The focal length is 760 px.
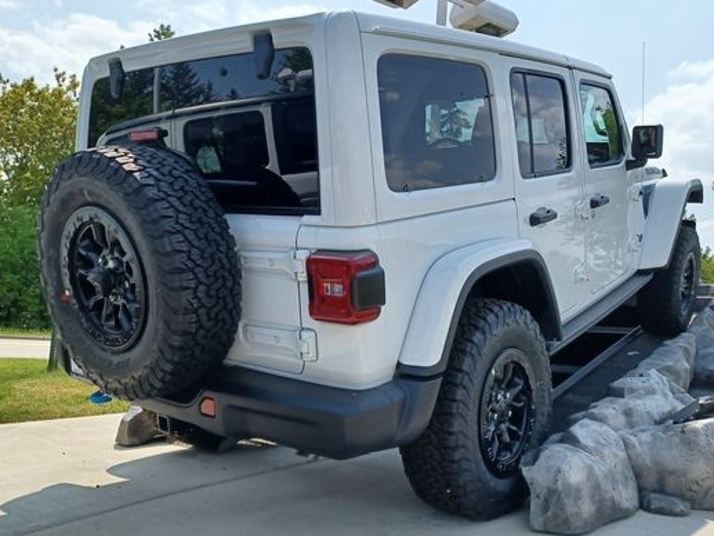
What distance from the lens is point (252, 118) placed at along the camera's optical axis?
10.8 feet

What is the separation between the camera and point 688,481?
358 centimetres

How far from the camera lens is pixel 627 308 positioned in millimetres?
5977

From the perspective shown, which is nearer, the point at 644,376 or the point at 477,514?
the point at 477,514

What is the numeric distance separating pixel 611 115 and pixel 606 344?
173 centimetres

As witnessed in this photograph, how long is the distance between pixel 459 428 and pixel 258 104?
163cm

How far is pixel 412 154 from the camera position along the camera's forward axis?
3.23m

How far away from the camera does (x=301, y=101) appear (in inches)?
121

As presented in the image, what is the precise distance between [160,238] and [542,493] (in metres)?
1.97

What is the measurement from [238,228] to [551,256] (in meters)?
1.82

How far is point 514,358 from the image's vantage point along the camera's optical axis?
12.0 ft

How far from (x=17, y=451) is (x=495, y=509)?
10.2ft

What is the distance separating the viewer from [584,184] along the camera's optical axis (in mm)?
4548

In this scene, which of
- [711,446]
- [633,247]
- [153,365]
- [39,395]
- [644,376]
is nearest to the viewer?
[153,365]

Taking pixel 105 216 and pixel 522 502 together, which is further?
pixel 522 502

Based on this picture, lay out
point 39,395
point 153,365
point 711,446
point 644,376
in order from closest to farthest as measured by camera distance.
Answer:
1. point 153,365
2. point 711,446
3. point 644,376
4. point 39,395

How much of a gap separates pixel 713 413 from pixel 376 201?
8.52 feet

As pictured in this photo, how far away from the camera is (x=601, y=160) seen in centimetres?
489

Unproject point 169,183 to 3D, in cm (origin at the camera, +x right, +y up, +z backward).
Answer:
(-72, 33, -297)

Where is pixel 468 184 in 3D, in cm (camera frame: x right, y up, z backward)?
(52, 39, -352)

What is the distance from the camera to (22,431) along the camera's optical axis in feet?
17.6

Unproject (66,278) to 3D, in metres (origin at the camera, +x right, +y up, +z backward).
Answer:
(-1.23, -0.04, -3.28)

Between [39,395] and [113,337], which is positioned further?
[39,395]
